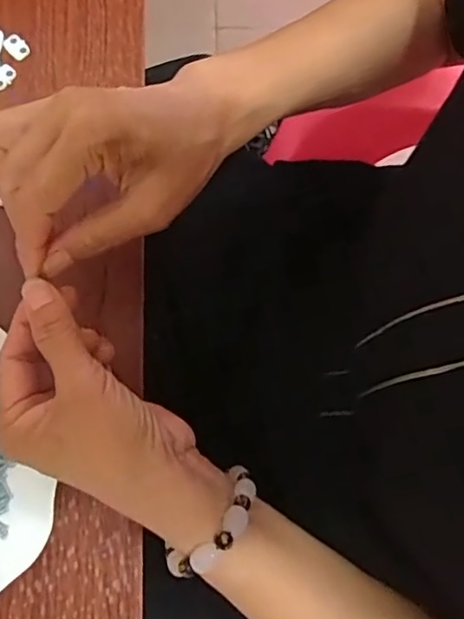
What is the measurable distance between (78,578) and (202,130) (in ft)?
0.88

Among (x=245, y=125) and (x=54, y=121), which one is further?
(x=245, y=125)

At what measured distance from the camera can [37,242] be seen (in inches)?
10.37

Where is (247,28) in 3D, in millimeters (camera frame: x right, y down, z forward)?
(22, -466, 976)

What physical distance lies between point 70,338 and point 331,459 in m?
0.27

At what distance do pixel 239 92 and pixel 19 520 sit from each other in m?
0.27

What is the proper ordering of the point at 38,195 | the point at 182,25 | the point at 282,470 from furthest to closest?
the point at 182,25
the point at 282,470
the point at 38,195

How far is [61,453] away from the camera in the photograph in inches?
10.30

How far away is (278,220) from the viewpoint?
0.54 m

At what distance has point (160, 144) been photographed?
0.876 ft

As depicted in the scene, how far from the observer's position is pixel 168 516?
0.26 metres

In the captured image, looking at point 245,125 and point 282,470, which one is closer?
point 245,125

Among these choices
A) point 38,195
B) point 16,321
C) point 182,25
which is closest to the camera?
point 38,195

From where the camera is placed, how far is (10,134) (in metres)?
0.27

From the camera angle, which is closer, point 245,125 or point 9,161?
point 9,161

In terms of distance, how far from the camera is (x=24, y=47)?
1.281 ft

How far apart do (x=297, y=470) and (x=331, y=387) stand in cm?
7.5

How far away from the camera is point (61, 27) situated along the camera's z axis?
39.9cm

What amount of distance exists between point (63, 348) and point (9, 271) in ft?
0.48

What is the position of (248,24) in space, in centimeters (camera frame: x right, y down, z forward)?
(2.4, -47.2, 97.8)

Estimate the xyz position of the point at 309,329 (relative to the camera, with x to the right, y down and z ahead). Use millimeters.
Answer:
(64, 17, 521)

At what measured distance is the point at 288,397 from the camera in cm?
49.9

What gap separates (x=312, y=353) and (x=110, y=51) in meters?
0.29
